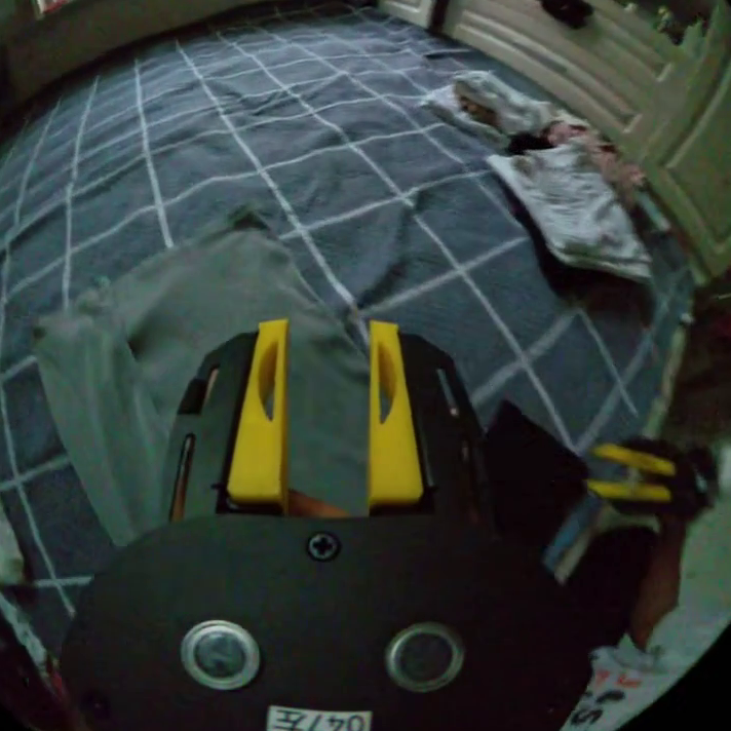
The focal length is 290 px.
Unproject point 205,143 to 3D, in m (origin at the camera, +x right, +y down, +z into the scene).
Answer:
(-0.337, -0.473, 0.434)

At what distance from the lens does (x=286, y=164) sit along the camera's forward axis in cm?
45.8

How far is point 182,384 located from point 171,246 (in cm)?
23.2

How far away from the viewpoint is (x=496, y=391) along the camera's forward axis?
0.415 m

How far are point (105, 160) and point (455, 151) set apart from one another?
849mm

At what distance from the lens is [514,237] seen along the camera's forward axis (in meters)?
0.505

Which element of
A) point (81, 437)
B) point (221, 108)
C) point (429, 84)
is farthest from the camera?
point (429, 84)

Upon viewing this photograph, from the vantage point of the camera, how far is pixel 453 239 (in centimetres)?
47.5

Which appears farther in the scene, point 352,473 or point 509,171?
point 509,171

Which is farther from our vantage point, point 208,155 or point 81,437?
point 208,155

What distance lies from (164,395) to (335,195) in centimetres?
42.8

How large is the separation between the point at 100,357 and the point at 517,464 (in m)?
0.599

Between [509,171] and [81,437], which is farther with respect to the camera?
[509,171]

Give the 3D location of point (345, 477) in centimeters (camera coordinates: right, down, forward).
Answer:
(-2.2, 13.8, 34.2)

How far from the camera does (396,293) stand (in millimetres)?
424

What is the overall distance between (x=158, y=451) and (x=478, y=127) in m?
0.957

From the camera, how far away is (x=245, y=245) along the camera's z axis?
1.295ft

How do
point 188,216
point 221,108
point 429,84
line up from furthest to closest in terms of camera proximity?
1. point 429,84
2. point 221,108
3. point 188,216

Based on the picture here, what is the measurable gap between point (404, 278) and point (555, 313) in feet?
1.002

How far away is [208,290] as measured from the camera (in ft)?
1.197

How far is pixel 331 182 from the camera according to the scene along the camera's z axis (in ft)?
1.517

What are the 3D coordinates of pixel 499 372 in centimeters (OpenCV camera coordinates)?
(20.7, 1.4, 42.5)

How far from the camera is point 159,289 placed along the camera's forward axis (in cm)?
33.8
